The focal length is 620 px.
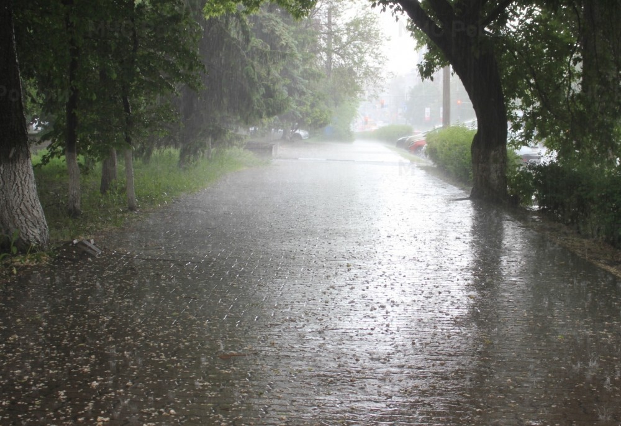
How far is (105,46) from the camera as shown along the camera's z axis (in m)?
11.1

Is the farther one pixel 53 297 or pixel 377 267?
pixel 377 267

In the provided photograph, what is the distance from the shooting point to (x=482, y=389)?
4.60 m

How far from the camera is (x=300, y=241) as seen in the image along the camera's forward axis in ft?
33.1

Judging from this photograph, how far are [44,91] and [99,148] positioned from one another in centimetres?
246

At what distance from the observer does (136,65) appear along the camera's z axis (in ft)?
36.1

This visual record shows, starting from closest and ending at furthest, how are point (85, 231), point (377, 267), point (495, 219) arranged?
point (377, 267) < point (85, 231) < point (495, 219)

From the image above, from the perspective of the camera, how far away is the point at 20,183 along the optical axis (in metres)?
8.47

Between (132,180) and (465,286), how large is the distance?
24.6ft

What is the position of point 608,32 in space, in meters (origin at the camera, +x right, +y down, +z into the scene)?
(5.49, -3.33, 11.39)

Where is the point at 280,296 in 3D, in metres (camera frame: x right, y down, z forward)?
(-0.34, 0.95, 7.00)

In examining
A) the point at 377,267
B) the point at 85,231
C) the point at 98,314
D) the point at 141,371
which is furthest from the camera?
the point at 85,231

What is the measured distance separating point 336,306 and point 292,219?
19.0ft

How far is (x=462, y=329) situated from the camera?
19.3 ft

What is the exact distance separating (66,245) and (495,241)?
6642 mm

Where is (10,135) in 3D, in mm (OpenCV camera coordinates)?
(-4064, -1042, 8359)

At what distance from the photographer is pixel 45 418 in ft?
13.6

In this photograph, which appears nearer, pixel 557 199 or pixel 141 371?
pixel 141 371

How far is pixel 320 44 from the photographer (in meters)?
39.9

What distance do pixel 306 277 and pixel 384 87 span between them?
40559mm

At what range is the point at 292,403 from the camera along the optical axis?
14.5ft

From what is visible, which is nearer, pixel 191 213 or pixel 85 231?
pixel 85 231

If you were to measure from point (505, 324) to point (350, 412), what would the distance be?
2414 millimetres
